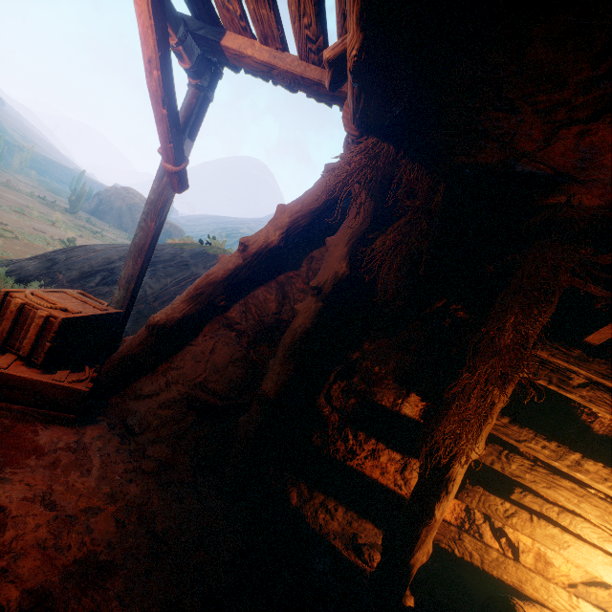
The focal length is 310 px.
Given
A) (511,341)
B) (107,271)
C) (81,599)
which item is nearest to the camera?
(81,599)

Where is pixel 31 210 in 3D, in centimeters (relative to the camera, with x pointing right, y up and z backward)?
(-1651, 571, -1838)

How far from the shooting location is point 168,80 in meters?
3.12

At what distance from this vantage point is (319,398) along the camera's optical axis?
390 centimetres

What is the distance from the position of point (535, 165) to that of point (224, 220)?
8297 centimetres

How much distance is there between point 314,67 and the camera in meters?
3.05

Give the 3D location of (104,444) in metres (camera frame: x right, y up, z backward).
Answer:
(-2.14, -1.47, -3.25)

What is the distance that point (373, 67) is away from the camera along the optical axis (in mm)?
1969

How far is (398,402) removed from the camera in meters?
3.77

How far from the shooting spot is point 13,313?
3.06 m

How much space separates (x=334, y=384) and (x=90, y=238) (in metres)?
20.5

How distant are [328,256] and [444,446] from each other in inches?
87.1

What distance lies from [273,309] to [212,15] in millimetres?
3120

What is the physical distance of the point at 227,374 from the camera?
381cm

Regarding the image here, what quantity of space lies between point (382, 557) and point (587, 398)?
271 cm

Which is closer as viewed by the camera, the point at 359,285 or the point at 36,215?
the point at 359,285

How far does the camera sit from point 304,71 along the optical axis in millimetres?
3062

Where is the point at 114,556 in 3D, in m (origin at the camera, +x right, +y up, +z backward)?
(-1.46, -1.91, -2.34)

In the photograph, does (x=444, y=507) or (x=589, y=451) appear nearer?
(x=444, y=507)

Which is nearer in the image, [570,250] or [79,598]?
[79,598]

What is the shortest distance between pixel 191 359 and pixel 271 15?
12.0ft

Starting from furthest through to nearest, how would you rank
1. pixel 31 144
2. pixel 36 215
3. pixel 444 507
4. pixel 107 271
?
1. pixel 31 144
2. pixel 36 215
3. pixel 107 271
4. pixel 444 507

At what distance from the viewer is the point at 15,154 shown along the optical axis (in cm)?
5762
